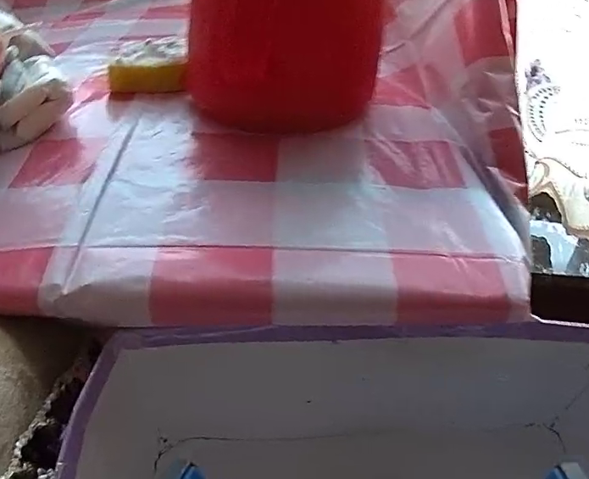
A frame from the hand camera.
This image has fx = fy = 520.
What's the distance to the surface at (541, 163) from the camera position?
Approximately 959 mm

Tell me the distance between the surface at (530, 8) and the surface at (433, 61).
Approximately 505 mm

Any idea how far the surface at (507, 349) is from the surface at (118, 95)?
Approximately 331 mm

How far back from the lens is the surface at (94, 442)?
Approximately 220 mm

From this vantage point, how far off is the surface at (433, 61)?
Approximately 383 mm

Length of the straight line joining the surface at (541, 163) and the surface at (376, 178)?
Approximately 798 mm

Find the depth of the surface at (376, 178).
Approximately 304 mm

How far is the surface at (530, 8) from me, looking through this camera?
Approximately 735 mm

